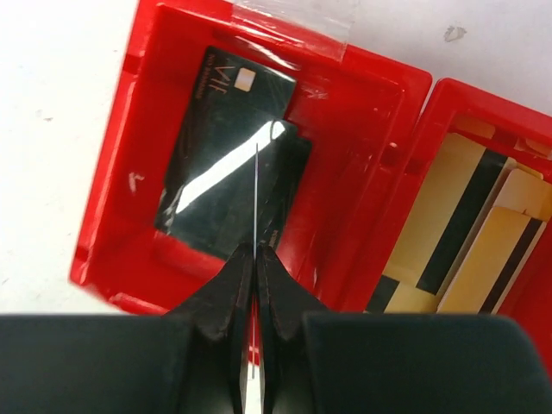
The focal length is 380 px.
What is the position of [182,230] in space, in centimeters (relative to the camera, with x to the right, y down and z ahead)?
(-5.7, 1.4, 22.7)

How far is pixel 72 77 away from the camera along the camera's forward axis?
0.232 meters

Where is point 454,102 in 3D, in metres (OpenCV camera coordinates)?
(0.066, -0.039, 0.141)

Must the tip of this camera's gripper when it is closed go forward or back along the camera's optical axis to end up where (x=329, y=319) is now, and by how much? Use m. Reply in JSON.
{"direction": "back", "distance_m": 0.115}

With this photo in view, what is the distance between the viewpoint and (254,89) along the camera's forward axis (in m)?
0.206

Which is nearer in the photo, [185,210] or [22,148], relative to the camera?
[185,210]

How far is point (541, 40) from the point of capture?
20.6 cm

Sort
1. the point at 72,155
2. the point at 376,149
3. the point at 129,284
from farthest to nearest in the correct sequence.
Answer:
the point at 72,155 > the point at 129,284 > the point at 376,149

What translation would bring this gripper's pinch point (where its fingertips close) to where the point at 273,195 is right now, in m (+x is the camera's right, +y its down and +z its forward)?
(0.008, -0.025, 0.069)

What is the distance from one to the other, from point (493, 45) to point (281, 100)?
0.395ft

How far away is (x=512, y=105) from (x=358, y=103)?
85 millimetres

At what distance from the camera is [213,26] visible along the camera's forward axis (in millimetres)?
146

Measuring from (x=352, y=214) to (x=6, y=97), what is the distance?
23.7 cm

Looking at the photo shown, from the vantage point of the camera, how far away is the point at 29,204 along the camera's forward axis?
0.831 feet

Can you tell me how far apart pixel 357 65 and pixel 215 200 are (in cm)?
11.4

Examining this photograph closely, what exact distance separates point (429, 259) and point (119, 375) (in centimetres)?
21.2

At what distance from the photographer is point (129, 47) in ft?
0.483

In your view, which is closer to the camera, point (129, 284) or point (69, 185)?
point (129, 284)

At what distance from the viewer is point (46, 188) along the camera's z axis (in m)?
0.250

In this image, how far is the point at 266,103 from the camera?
0.207 meters

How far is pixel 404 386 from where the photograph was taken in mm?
30

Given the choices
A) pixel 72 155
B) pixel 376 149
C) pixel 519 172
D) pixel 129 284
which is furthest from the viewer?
pixel 72 155

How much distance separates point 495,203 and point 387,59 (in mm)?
104

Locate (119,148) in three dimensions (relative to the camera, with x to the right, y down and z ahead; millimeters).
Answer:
(-68, -25, 159)

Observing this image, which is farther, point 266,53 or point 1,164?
point 1,164

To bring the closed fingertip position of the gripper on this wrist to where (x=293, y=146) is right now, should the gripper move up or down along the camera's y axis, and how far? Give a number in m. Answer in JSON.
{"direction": "up", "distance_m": 0.052}

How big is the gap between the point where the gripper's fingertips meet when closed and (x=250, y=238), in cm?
7.6
